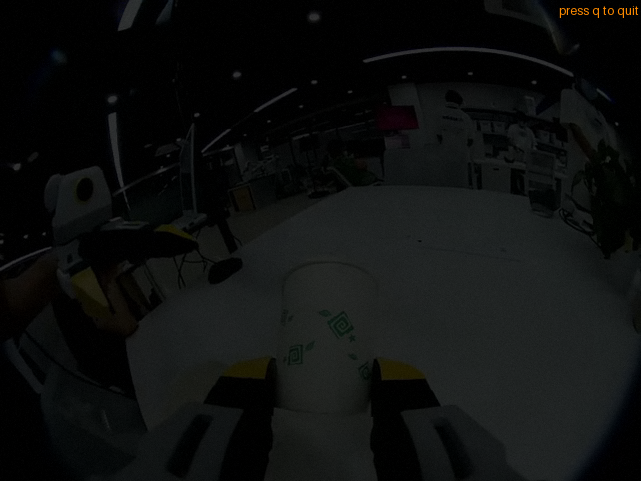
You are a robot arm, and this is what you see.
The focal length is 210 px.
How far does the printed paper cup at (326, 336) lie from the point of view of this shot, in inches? 3.8 inches or so.
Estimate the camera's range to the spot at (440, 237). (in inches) Maybe 17.2 inches.
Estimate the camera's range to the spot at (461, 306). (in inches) Looks like 9.9 inches.
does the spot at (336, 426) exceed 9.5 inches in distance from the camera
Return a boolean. False
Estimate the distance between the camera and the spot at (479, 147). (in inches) Estimated at 71.7 inches.
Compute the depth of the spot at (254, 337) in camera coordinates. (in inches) Estimated at 11.6 inches.
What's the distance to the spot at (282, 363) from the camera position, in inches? The spot at (282, 363) sits about 3.8 inches away.
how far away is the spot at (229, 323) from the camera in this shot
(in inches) The camera is 13.1 inches from the spot at (229, 323).
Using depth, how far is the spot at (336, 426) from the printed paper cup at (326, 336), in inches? Close to 5.6 inches.
